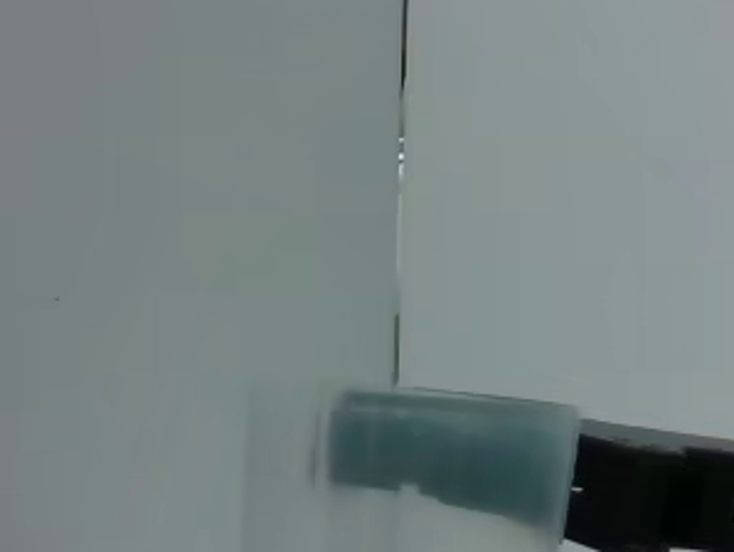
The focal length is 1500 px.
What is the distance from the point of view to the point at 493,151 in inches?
37.34

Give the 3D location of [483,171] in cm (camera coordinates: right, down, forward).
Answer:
(7.2, -6.5, 95.2)

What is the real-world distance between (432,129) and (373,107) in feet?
0.156

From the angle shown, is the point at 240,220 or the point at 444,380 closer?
the point at 240,220

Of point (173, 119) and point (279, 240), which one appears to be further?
point (279, 240)

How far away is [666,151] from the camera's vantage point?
0.897m

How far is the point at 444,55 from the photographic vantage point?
96.6cm

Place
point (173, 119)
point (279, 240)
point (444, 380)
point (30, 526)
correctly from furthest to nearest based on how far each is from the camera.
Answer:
1. point (444, 380)
2. point (279, 240)
3. point (173, 119)
4. point (30, 526)

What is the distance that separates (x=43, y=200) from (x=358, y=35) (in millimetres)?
299

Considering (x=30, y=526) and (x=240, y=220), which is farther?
(x=240, y=220)

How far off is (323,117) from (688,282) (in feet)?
0.758

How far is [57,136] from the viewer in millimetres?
694

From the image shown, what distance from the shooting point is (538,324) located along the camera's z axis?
932 millimetres

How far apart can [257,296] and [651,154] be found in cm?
24.8

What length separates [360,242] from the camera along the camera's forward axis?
931 mm

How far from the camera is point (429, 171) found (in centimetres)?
97.0

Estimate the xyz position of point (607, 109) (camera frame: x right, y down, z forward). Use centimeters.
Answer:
(14.1, -9.8, 91.5)

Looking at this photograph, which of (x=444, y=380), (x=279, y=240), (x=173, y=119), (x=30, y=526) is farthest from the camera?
(x=444, y=380)

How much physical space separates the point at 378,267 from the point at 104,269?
0.859 feet

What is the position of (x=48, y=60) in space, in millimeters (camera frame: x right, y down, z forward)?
(-147, -100, 688)

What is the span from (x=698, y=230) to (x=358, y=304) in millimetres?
202

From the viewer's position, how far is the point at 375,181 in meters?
0.944

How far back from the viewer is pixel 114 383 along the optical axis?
28.82 inches
